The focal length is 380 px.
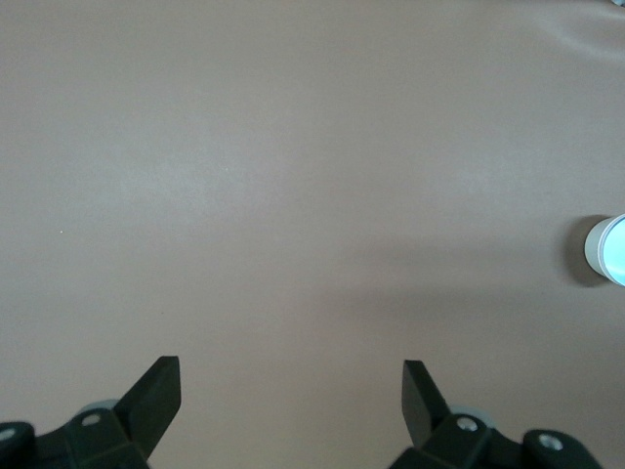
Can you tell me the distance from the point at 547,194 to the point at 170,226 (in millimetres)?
619

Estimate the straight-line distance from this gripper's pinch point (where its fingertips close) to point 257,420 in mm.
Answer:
529

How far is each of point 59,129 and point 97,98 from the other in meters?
0.079

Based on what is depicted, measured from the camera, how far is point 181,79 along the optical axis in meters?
0.597

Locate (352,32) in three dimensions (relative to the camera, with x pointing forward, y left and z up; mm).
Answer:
(599, -58, 328)

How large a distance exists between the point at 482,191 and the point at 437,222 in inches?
3.56

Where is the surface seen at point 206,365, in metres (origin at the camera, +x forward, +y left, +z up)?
(0.621, 0.179, -0.209)

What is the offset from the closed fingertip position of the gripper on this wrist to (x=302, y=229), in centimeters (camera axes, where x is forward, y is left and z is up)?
(44.9, 1.1, 7.8)

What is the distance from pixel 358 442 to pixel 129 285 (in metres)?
0.460

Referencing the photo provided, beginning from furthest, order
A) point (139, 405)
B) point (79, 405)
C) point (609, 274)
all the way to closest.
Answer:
point (79, 405) → point (609, 274) → point (139, 405)

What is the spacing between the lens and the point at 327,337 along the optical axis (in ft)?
2.043

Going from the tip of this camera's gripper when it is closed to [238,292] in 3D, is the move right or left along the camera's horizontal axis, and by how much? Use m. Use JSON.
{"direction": "left", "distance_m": 0.115}

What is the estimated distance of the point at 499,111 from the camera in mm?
611

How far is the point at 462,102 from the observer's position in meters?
0.609

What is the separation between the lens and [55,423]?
2.033ft

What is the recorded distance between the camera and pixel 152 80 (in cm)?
59.6

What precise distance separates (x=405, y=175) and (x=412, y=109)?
10.6 centimetres

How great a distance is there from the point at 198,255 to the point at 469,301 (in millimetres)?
450

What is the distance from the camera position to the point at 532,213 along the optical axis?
24.43 inches

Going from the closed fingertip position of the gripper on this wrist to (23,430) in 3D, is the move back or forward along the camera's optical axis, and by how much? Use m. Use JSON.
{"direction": "back", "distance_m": 0.065}

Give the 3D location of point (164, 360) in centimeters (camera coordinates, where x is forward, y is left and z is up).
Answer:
(14.5, 5.8, -4.7)

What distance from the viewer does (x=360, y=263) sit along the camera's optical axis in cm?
61.8

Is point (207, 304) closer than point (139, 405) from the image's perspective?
No

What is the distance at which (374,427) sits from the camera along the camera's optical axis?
63.1 centimetres

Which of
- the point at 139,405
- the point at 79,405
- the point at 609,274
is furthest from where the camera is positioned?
the point at 79,405
